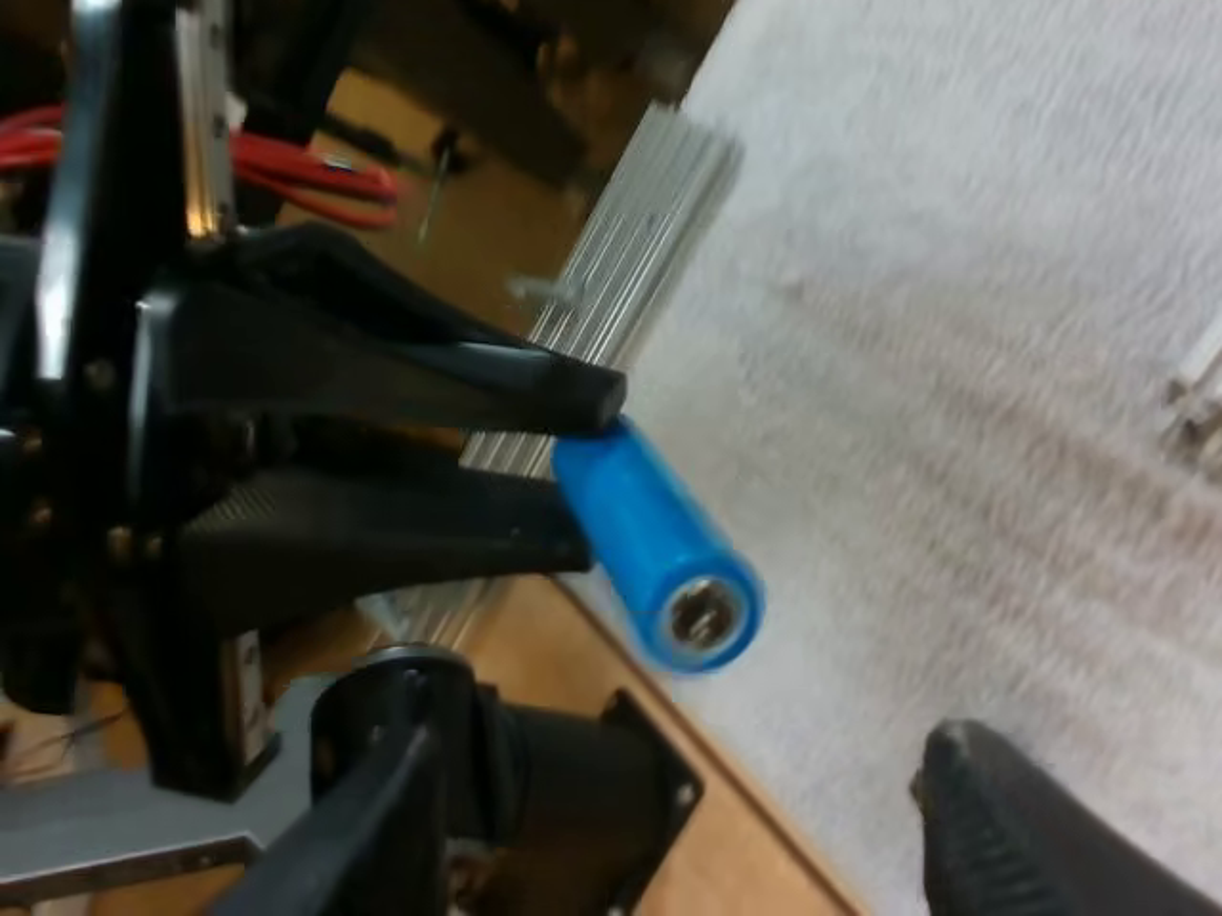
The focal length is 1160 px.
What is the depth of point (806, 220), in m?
0.584
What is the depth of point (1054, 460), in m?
0.445
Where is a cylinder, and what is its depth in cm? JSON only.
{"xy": [659, 544], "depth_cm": 16.3}
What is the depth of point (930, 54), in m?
0.555
